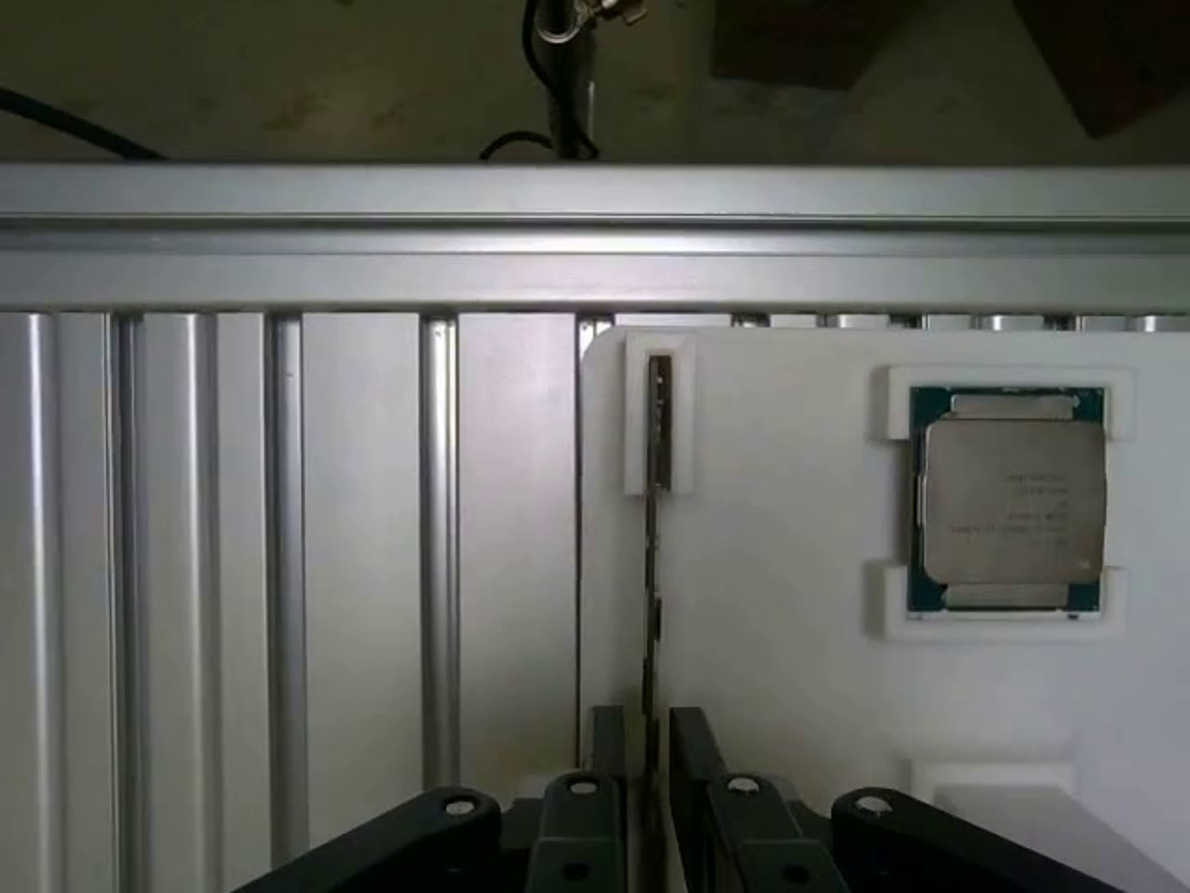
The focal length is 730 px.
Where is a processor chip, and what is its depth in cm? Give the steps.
Position in the image: (1010, 460)
Edges: (1007, 608), (1009, 389)
Size in pixels = √((1009 − 1007)² + (608 − 389)²) = 219 px
Actual size ≈ 5.1 cm
Depth = focal length × actual size / size in pixels = 730 × 5.1 / 219 = 17.0 cm
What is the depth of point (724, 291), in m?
0.185
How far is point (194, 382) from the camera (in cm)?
18.4
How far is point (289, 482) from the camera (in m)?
0.186
